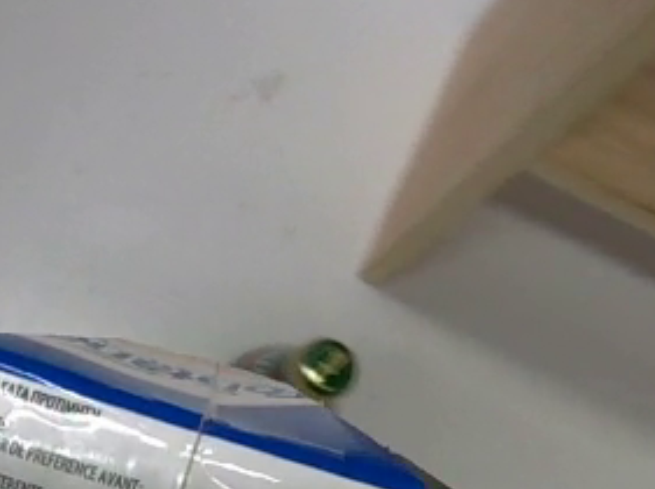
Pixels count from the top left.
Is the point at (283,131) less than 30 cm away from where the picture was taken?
Nope.

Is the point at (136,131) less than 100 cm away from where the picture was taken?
Yep.

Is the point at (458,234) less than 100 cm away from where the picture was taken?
Yep.

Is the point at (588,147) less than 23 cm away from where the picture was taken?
Nope.

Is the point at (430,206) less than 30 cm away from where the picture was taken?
Nope.

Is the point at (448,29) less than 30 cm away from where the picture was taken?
Nope.

